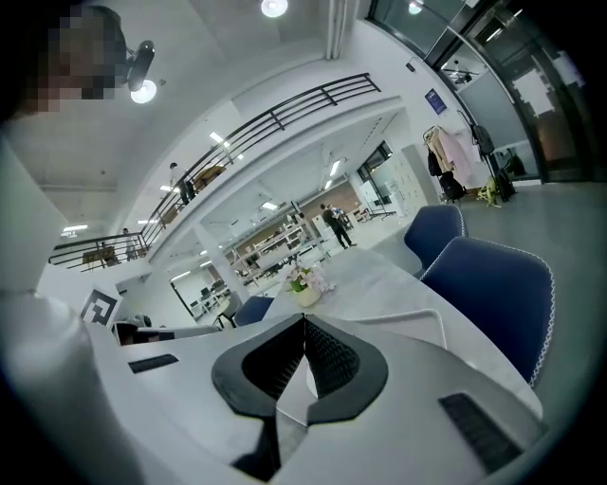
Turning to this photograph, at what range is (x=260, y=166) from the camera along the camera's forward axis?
8.028 feet

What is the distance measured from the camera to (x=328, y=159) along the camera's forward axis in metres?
3.989

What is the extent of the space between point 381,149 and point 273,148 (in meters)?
4.117

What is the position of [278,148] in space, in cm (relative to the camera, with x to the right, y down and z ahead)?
(-49.3, -186.3, 237.6)

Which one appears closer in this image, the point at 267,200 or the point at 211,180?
the point at 211,180

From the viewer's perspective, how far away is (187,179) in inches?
110.95

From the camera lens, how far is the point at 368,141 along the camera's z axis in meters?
3.898

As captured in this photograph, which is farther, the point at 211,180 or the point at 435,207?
the point at 211,180

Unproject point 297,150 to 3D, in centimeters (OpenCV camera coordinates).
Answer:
(-13.6, -182.4, 240.3)

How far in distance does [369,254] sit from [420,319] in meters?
0.536

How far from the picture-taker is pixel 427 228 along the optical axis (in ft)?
1.939

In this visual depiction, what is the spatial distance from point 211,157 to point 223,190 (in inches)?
48.13

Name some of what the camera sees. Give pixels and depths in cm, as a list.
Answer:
- tray [409, 327]: 24.2 cm

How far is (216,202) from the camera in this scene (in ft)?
8.581

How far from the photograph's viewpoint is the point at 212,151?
2.516m

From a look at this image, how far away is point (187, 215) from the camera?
2617 millimetres

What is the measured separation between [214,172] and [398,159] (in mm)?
4529

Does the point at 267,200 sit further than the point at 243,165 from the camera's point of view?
Yes
